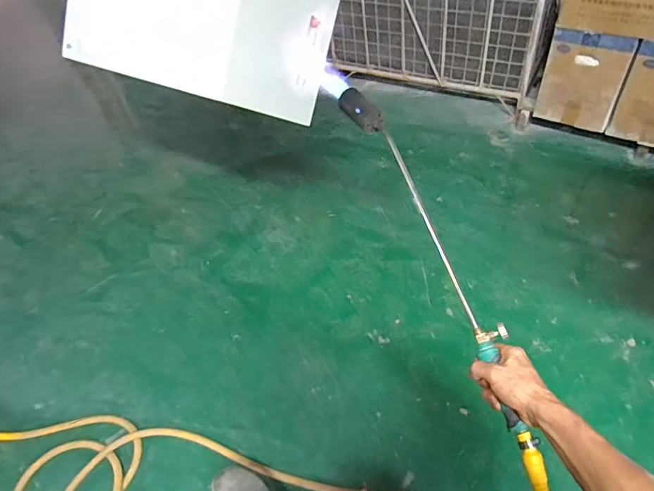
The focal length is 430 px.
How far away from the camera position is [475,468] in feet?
3.479

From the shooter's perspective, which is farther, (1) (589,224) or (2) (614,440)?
(1) (589,224)

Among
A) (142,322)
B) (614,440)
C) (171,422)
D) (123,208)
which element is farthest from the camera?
(123,208)

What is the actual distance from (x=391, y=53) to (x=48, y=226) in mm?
1677

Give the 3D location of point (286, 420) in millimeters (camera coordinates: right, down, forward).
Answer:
(-108, 474, 1185)

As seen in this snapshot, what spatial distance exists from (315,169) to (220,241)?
0.532m

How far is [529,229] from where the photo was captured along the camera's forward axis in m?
1.519

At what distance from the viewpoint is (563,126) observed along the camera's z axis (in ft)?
5.702

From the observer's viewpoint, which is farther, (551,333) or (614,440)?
(551,333)

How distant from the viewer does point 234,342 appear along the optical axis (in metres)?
1.381

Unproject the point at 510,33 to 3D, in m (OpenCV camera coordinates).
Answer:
(0.758, -0.873, 1.736)

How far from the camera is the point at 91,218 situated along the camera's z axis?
186.8cm

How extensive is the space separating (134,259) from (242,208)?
0.445 m

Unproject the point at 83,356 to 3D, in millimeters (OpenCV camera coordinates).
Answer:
(-755, 345, 1406)

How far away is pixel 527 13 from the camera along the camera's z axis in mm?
1649

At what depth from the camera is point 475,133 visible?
1.889 m

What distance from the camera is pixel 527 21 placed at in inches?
66.11

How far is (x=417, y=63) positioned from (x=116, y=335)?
1.699 meters

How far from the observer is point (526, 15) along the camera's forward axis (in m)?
1.663

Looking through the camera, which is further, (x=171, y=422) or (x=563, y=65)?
(x=563, y=65)

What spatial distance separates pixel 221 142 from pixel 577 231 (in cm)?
163.7

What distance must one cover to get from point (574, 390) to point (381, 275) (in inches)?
25.89

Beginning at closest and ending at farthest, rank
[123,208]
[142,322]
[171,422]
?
[171,422]
[142,322]
[123,208]
